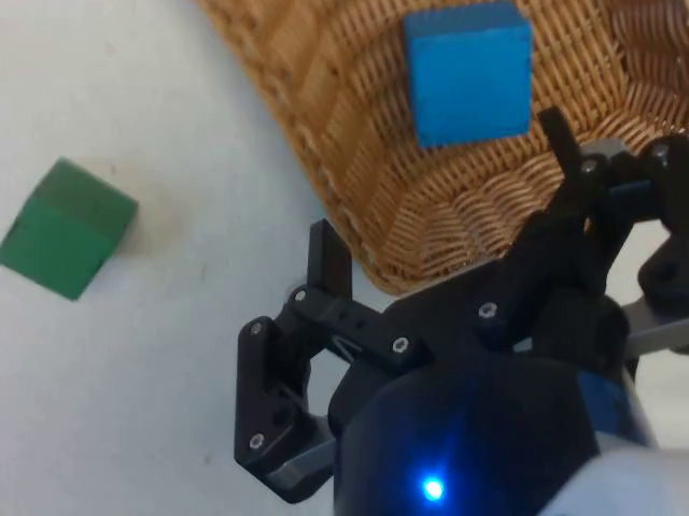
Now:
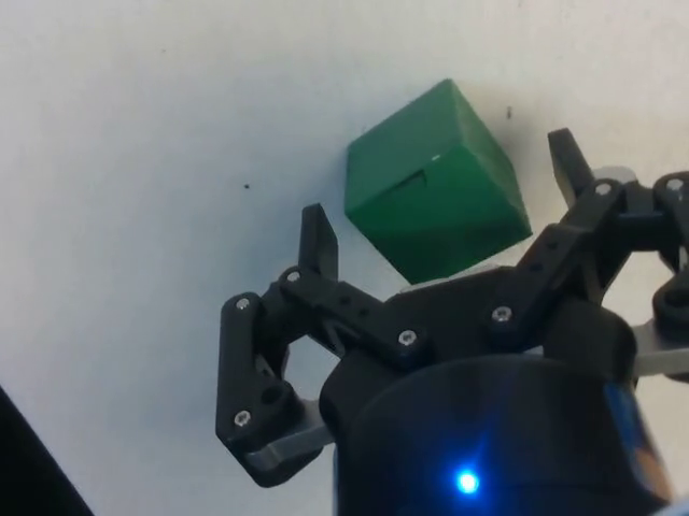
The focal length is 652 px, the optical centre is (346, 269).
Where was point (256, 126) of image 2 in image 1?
out of view
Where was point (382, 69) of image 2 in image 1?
[17, 161]
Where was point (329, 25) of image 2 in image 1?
out of view
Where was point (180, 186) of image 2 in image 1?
out of view
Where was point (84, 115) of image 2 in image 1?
out of view
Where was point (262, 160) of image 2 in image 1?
out of view
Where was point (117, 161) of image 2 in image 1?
out of view
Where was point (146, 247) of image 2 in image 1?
out of view
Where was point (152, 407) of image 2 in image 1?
[3, 451]
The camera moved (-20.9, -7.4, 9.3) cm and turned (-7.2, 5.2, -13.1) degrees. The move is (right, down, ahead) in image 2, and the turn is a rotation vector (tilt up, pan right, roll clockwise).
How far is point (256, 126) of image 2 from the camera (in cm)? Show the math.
Match in image 1: out of view, so can't triangulate
Estimated depth ≈ 26.8 cm
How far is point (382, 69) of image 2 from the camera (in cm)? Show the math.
Match in image 1: (17, 161)
Lens distortion: small
Corrected for the turn = (17, 161) rotated by (7.2, -5.2, 13.1) degrees = (-28, -19)
Parallax in x = -28 - 382 = -410 px
Pixels from centre = -28 - 346 = -374 px
Depth = (focal length · move right - pixels from centre · move ahead) / parallax = (652 · (-20.9) - (-374) · 9.3) / (-410) = (-13626.8 - (-3478.2)) / (-410) = -10148.6 / (-410) = 24.8 cm
